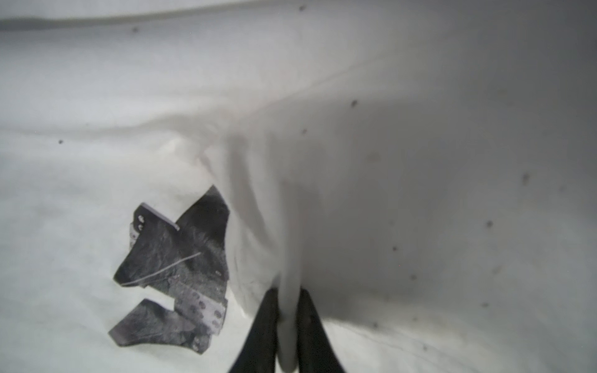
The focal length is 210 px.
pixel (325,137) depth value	91 millimetres.
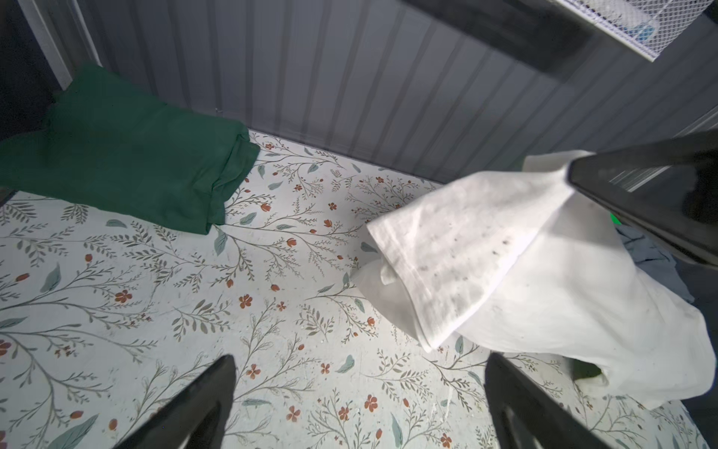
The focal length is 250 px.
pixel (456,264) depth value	193 millimetres.
